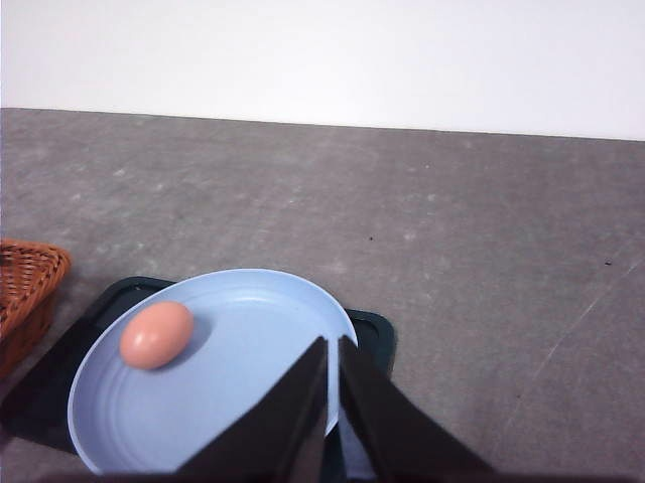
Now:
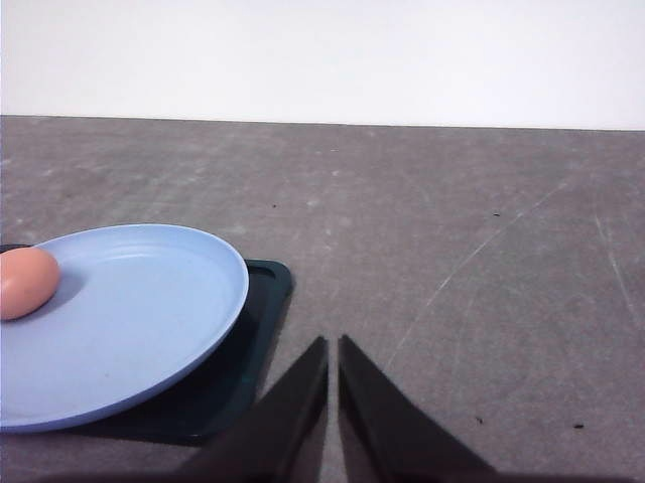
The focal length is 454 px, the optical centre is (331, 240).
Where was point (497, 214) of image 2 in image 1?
[608, 263]
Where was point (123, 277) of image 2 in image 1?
[240, 323]
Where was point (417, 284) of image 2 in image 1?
[523, 351]
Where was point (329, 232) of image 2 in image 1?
[427, 277]
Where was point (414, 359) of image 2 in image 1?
[521, 446]
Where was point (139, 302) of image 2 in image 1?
[256, 353]
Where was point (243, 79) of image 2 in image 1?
[337, 84]
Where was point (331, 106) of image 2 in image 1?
[425, 112]
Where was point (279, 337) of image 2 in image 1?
hidden
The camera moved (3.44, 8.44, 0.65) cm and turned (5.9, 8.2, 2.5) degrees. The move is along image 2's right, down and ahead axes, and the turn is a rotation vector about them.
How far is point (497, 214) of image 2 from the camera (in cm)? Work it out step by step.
Same point in image 1: (608, 263)
Lens distortion: small
Without the rotation = (608, 263) rotated by (-5.9, -8.2, -2.5) degrees = (529, 297)
Disparity in y = 297 - 214 = 83 px
Pixels from centre = 297 - 240 = 57 px
Depth = (focal length * move down - pixels from centre * move ahead) / disparity = (454 * 8.44 - 57 * 0.65) / 83 = (3831.76 - 37.05) / 83 = 3794.71 / 83 = 45.7 cm
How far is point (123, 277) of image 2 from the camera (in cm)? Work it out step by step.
Same point in image 1: (240, 323)
Lens distortion: small
Without the rotation = (240, 323) rotated by (-5.9, -8.2, -2.5) degrees = (172, 383)
Disparity in y = 383 - 277 = 106 px
Pixels from centre = 383 - 240 = 143 px
Depth = (focal length * move down - pixels from centre * move ahead) / disparity = (454 * 8.44 - 143 * 0.65) / 106 = (3831.76 - 92.95) / 106 = 3738.81 / 106 = 35.3 cm
